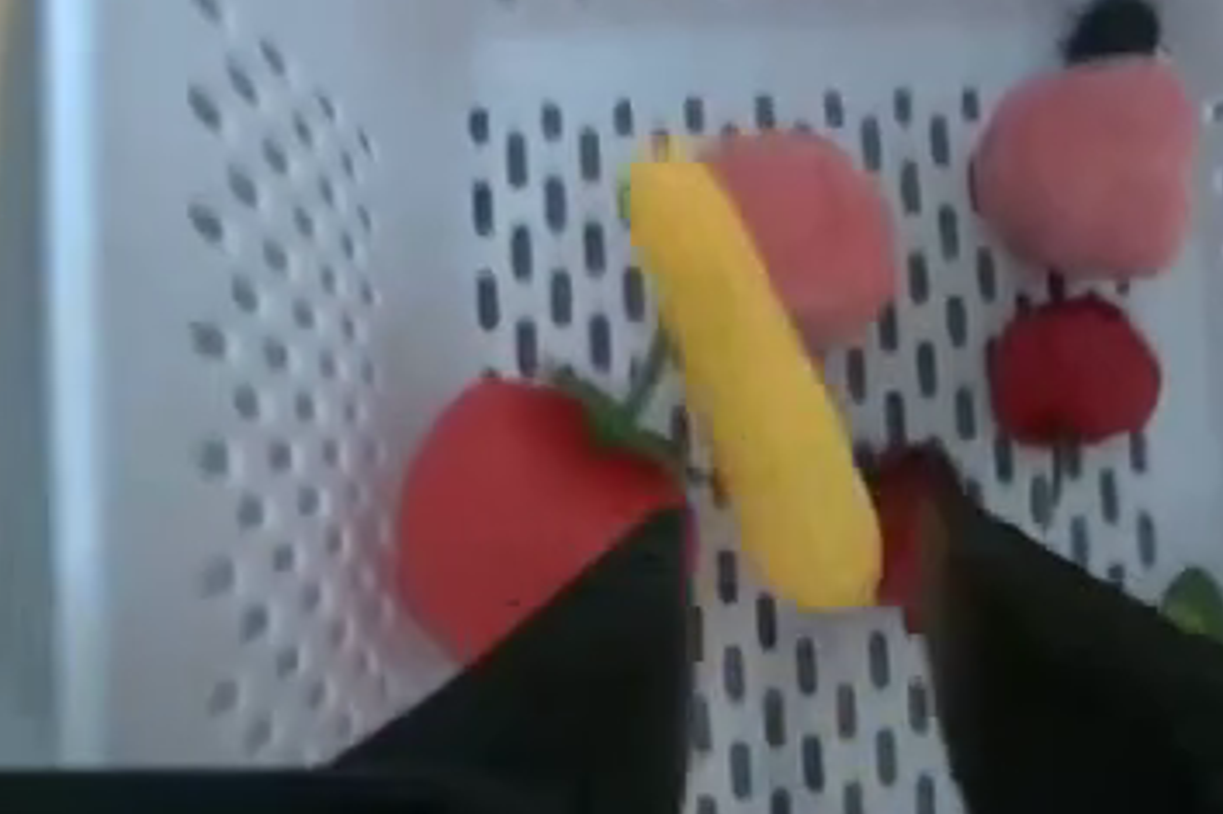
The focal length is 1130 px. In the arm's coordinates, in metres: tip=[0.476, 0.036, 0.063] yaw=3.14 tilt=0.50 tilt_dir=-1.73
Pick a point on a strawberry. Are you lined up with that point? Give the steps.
Strawberry: at (528, 493)
Spot straight below the gripper: (759, 542)
Offset right in the picture ≈ -0.028 m
Offset up in the picture ≈ 0.006 m
Picture right, in the arm's axes = (cos(yaw), sin(yaw)) = (cos(3.14), sin(3.14)) = (-1.000, 0.002)
Picture up, in the arm's axes = (-sin(yaw), cos(yaw)) = (-0.002, -1.000)
Move = offset right × picture right + offset up × picture up = -0.028 × (-1.000, 0.002) + 0.006 × (-0.002, -1.000) = (0.028, -0.006) m
New position = tip + move = (0.476, 0.036) + (0.028, -0.006) = (0.504, 0.030) m
Length of the move = √(0.028² + (-0.006)²) = 0.029 m
Lined up (within 0.02 m)? 0.029 ≥ 0.02, so no
